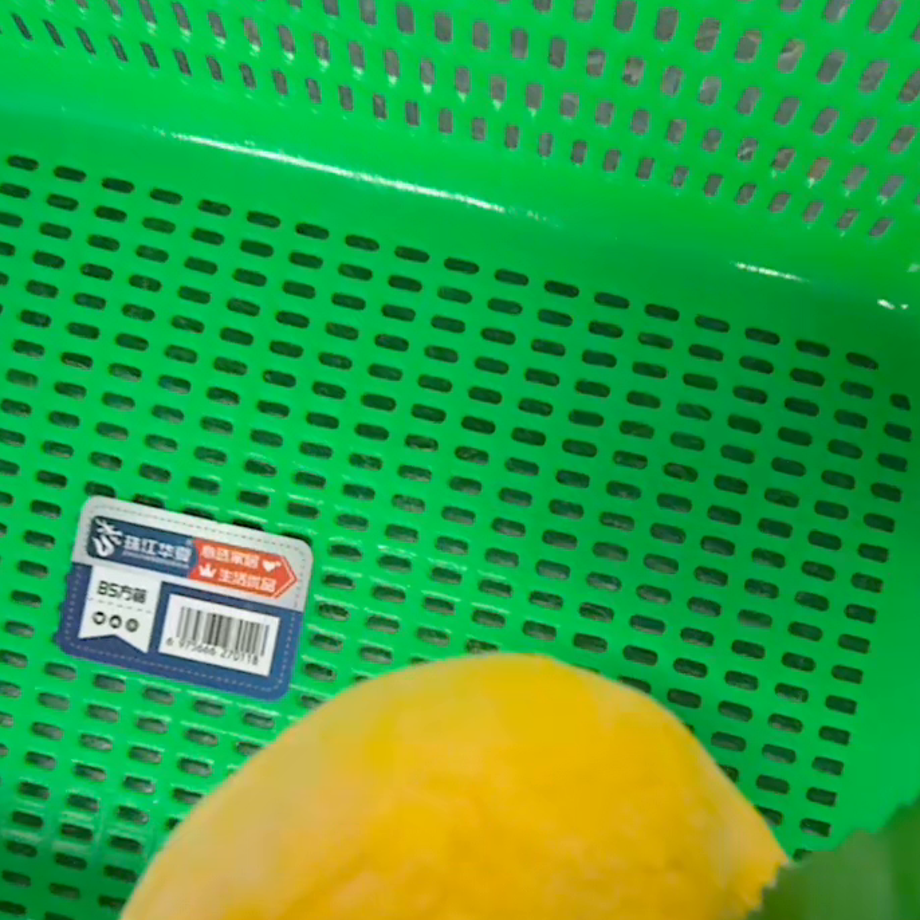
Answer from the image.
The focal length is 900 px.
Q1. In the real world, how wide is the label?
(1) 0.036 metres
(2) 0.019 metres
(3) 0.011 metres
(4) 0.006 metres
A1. 1

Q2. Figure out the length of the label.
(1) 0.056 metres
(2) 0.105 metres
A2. 1

